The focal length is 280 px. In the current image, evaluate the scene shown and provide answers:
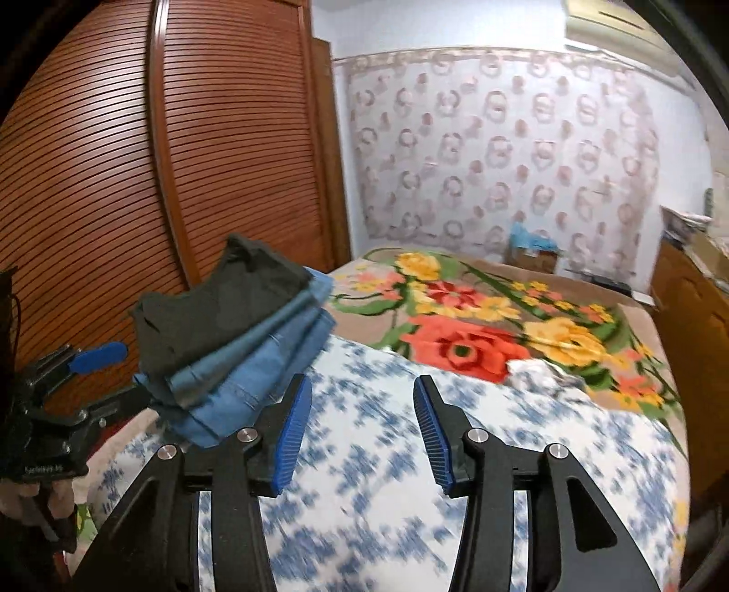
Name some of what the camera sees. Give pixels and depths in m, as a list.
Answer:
- floral blanket (479, 328): 0.836 m
- wooden slatted wardrobe (137, 182): 0.580 m

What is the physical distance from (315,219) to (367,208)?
1.061m

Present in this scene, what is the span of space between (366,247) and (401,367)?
2127 mm

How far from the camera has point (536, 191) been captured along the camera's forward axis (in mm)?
1460

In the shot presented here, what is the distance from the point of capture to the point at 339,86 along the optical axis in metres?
1.715

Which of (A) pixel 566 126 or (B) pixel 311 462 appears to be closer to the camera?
(B) pixel 311 462

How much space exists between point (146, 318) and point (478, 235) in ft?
6.478

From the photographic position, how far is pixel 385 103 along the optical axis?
5.463 feet

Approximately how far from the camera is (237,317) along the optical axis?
306 millimetres

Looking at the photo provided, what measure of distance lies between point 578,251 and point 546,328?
1.132 m

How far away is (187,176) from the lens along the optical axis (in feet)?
2.275

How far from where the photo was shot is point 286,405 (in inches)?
3.64

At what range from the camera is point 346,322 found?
0.886 meters

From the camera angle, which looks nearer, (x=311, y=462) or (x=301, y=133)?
(x=311, y=462)

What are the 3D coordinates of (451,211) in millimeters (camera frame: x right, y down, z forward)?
(640, -702, 1854)

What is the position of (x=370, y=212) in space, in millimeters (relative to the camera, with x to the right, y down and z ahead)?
(76, -792, 2209)

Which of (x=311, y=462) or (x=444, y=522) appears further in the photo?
(x=311, y=462)

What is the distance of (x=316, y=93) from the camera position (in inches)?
39.13
